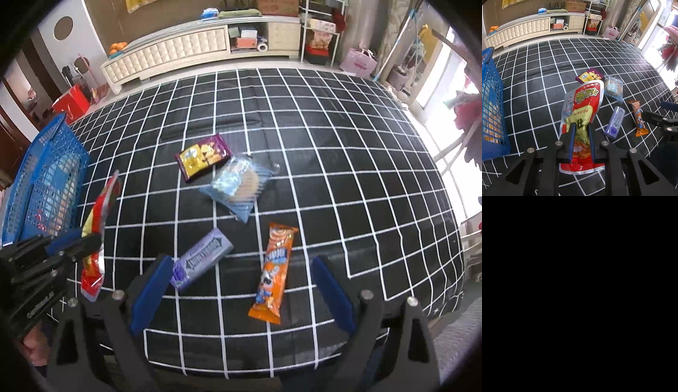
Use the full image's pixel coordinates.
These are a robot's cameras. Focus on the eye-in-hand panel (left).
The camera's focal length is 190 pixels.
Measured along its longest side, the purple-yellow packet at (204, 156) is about 3.0 inches.
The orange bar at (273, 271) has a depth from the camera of 6.8 inches.
